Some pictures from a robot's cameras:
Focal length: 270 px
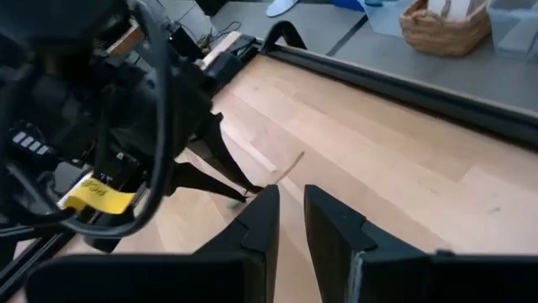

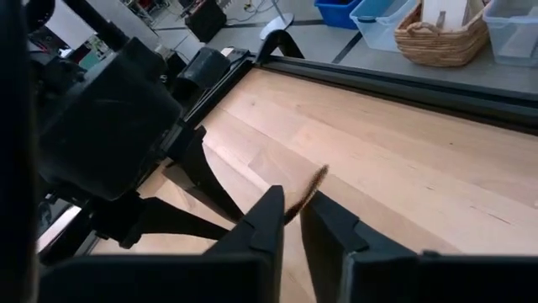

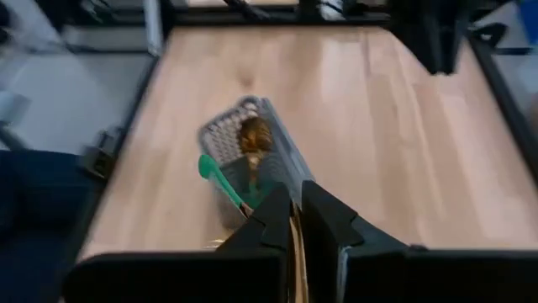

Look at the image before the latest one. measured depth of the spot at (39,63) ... 13.4 centimeters.
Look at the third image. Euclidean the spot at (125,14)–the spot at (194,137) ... 52.1 centimeters.
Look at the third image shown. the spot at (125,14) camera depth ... 78.3 centimeters.
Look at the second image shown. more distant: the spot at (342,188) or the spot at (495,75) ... The spot at (495,75).
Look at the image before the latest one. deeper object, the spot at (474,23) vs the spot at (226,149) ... The spot at (474,23).
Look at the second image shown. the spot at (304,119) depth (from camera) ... 34.3 centimeters.
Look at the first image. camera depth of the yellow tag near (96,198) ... 12.6 centimeters.
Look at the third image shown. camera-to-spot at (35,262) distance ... 44.2 centimeters.
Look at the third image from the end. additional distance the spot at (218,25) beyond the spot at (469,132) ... 323.2 centimeters.
